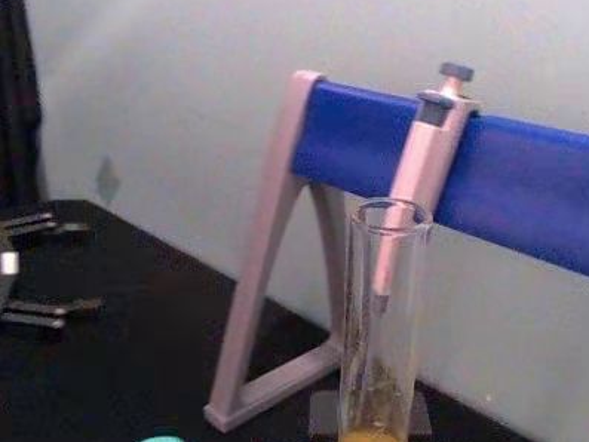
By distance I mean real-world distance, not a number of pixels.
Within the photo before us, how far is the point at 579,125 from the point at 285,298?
1.198 feet

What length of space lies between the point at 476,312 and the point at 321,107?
217 mm

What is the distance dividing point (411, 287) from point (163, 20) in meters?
0.66

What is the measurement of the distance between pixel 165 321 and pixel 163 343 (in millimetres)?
42

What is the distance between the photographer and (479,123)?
1.056 feet

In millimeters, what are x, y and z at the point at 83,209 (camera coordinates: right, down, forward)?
(-310, -16, 891)

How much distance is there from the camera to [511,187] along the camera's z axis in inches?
12.09

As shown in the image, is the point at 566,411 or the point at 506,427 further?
the point at 506,427

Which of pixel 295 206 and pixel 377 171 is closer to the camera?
pixel 377 171

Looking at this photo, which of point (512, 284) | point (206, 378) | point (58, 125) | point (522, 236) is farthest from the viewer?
point (58, 125)

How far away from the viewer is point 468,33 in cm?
43.1

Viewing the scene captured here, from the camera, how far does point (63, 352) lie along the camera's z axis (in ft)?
1.79

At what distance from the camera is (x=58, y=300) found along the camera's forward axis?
25.05 inches

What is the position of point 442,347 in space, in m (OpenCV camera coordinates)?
(0.132, 0.113, 0.509)

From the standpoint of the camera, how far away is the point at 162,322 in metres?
0.60

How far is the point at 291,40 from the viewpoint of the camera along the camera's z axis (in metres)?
0.56

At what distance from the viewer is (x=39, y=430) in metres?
0.45

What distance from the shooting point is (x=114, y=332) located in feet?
1.91

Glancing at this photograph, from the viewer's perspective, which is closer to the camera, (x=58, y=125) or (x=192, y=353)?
(x=192, y=353)

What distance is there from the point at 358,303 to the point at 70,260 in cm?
67.2

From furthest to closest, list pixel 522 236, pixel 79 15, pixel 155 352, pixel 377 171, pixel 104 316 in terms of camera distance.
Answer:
pixel 79 15 → pixel 104 316 → pixel 155 352 → pixel 377 171 → pixel 522 236

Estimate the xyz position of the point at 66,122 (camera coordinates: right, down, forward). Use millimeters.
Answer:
(-349, -152, 926)

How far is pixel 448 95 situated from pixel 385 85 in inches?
7.52
